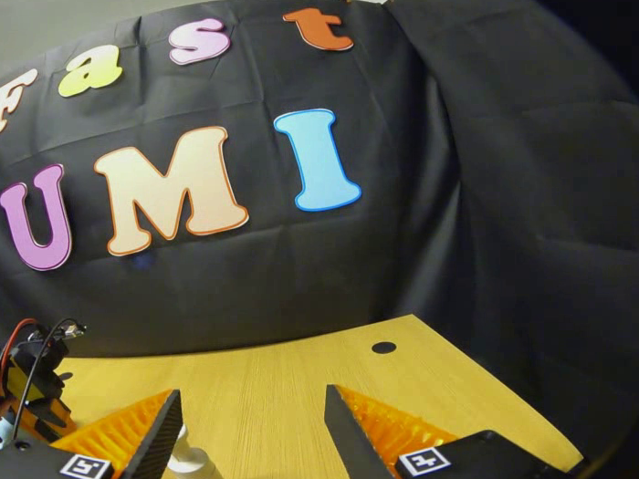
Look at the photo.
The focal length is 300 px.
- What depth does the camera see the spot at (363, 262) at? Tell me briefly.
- The depth is 29.6 inches.
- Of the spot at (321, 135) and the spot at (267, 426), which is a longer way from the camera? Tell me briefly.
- That would be the spot at (321, 135).
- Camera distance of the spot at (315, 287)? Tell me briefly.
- It's 28.6 inches away.
